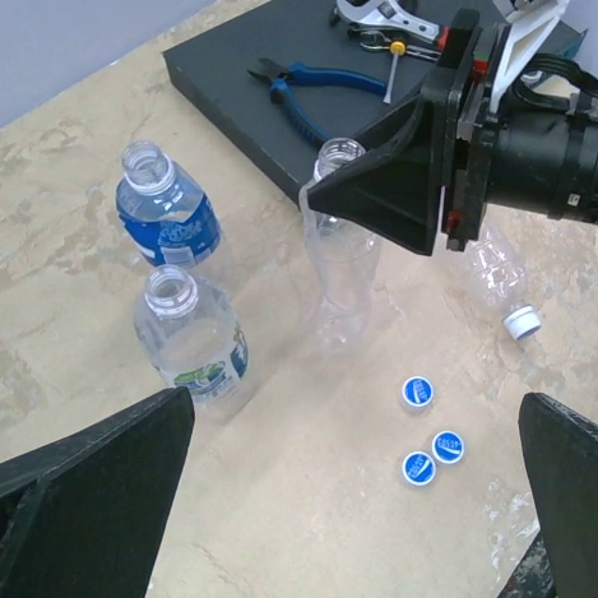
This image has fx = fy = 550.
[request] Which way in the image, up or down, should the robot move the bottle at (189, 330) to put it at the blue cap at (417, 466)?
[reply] down
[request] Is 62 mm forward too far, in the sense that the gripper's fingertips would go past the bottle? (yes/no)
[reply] no
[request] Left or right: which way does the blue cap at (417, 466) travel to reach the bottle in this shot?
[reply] left
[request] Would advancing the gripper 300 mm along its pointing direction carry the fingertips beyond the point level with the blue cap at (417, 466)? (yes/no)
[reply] yes
